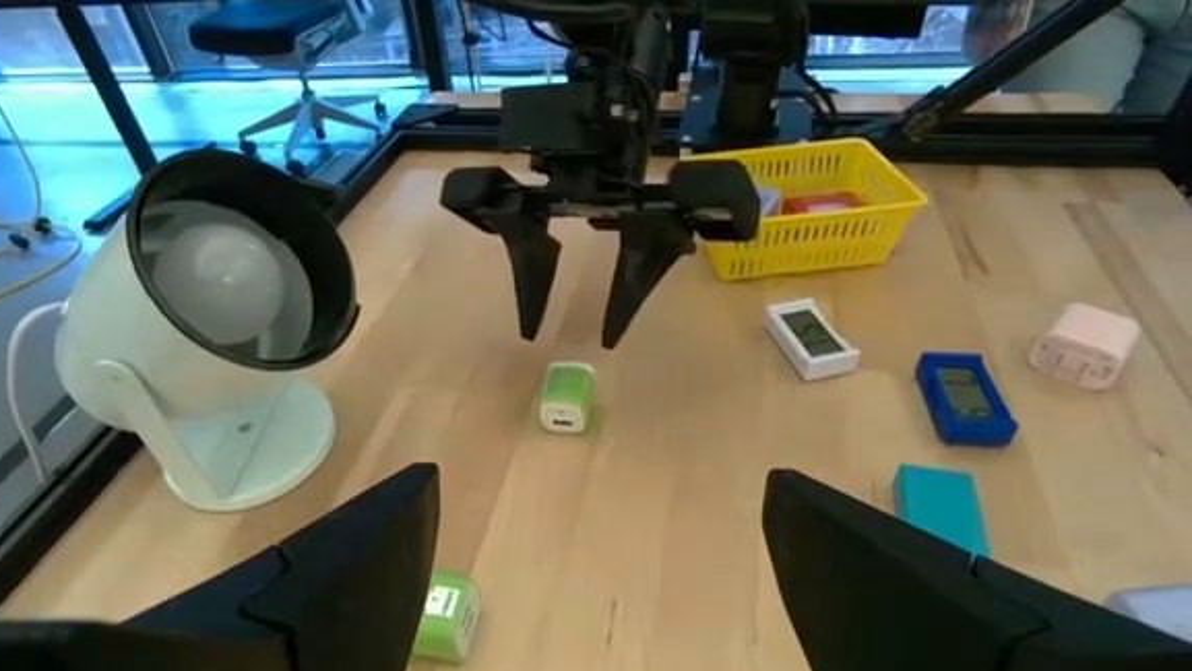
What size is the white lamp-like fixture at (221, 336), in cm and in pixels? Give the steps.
Physical size ≈ 15.5 cm
Edge pixels: (148, 451), (312, 195)
Size in pixels = √((312 - 148)² + (451 - 195)²) = 304 px
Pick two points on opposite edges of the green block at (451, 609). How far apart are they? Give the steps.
Physical size ≈ 3.7 cm
Edge pixels: (439, 659), (460, 577)
Size in pixels = √((460 - 439)² + (659 - 577)²) = 85 px
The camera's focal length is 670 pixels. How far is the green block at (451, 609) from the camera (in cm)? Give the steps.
Depth = focal length × physical size / size in pixels = 670 × 3.7 / 85 = 29.2 cm
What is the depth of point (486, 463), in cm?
39.3
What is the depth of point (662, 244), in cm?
37.8
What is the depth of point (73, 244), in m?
2.515
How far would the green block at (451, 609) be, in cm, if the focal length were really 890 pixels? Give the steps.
Depth = focal length × physical size / size in pixels = 890 × 3.7 / 85 = 38.7 cm
